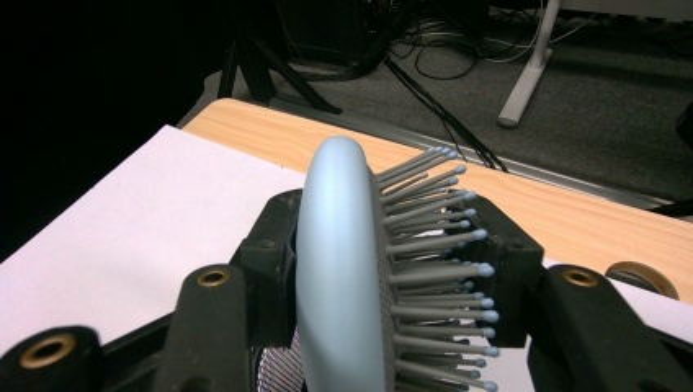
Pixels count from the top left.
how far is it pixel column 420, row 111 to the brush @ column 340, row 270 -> roughly 142.2 cm
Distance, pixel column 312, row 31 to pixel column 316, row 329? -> roughly 162.1 cm
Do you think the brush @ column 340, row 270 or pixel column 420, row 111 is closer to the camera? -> the brush @ column 340, row 270
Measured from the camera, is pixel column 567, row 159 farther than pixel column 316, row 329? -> yes
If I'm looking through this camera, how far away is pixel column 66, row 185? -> roughly 103.4 cm
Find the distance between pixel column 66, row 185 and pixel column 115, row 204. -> roughly 84.8 cm
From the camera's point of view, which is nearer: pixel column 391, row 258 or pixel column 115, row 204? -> pixel column 391, row 258
